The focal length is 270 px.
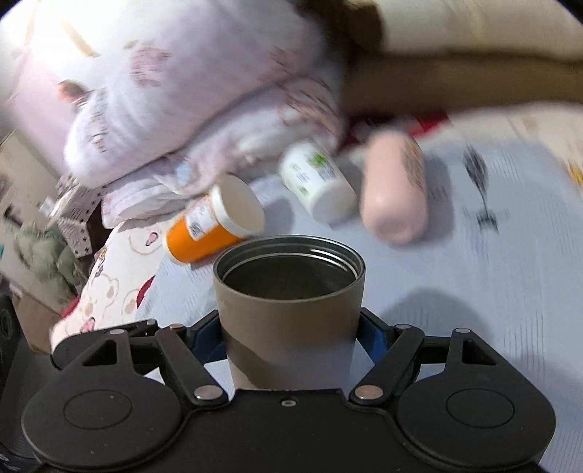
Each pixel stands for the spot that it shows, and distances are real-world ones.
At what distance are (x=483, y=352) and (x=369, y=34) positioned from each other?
398 mm

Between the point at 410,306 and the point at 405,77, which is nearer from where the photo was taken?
the point at 410,306

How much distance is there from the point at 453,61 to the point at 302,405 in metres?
0.448

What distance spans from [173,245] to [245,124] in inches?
7.77

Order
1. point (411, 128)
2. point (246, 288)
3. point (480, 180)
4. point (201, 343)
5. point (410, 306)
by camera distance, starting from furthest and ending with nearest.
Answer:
point (411, 128) → point (480, 180) → point (410, 306) → point (246, 288) → point (201, 343)

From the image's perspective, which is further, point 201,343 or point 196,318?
point 196,318

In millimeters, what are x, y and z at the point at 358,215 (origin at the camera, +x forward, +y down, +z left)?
(289, -42, -74)

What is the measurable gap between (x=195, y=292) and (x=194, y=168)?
22.3cm

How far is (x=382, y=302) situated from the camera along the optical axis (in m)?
0.219

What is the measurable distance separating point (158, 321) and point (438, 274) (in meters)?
0.359

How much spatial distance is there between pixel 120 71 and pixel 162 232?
35.0 cm

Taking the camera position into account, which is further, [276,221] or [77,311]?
[77,311]

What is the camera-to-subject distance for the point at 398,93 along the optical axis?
33.2 cm

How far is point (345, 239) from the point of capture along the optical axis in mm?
278

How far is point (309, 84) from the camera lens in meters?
0.349

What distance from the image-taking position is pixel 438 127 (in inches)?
13.13

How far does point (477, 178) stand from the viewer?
23.5 cm

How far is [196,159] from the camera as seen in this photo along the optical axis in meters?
0.424

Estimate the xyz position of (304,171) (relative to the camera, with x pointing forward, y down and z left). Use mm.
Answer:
(283, -89, -15)

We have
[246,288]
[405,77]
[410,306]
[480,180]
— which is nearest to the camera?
[246,288]

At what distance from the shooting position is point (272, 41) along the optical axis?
25.9 cm

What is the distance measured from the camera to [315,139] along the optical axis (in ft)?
1.144

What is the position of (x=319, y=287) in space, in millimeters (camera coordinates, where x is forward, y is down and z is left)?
(145, 19, -16)
